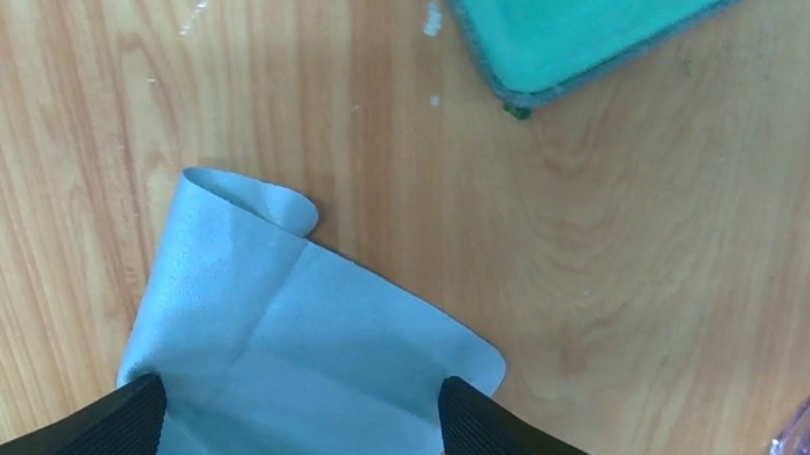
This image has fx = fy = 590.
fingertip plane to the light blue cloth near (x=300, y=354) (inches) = 0.2
